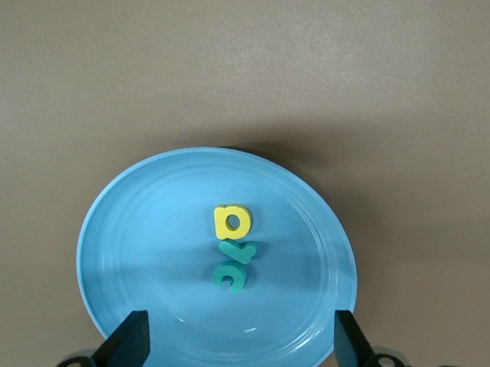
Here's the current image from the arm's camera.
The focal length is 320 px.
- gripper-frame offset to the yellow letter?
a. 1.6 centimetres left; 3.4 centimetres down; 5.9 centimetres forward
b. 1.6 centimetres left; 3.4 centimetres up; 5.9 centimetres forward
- b
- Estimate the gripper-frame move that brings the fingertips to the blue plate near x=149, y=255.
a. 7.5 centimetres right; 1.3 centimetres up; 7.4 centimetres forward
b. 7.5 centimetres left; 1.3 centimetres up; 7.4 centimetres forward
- b
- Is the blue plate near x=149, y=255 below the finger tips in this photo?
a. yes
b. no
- b
